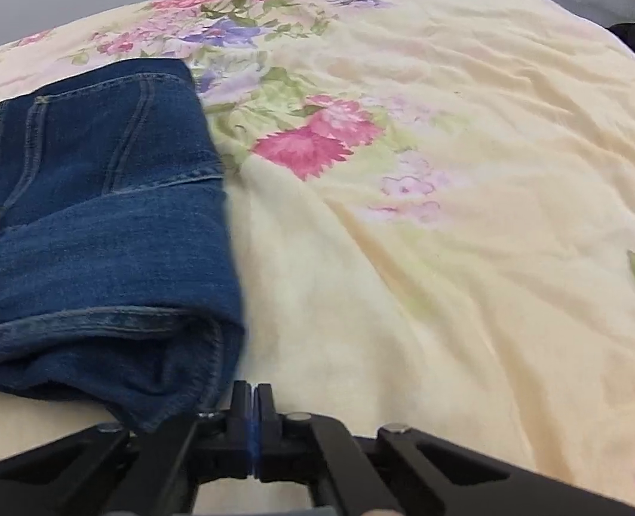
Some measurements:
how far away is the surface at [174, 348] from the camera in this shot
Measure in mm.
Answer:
166
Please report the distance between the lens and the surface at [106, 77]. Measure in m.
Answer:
0.280
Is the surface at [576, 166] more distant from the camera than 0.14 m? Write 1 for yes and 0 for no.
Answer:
1
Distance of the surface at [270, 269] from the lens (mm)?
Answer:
216
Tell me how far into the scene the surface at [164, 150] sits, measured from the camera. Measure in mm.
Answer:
250
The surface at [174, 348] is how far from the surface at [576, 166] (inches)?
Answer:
11.5
